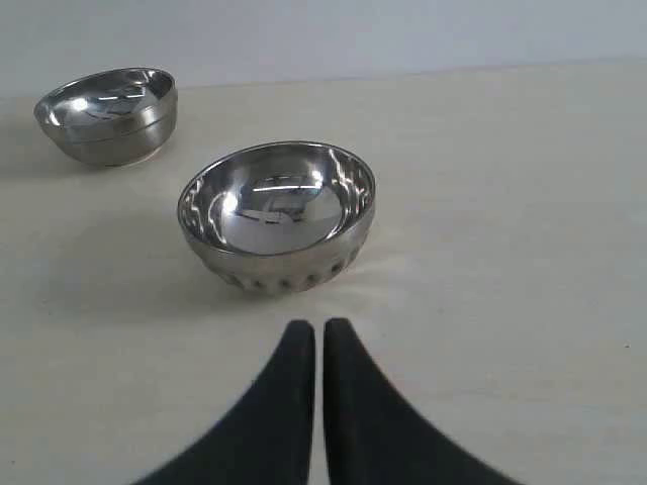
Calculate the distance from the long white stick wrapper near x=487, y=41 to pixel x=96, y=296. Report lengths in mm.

no long white stick wrapper visible

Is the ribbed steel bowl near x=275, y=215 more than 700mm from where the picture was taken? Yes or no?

no

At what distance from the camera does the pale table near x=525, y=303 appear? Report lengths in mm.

333

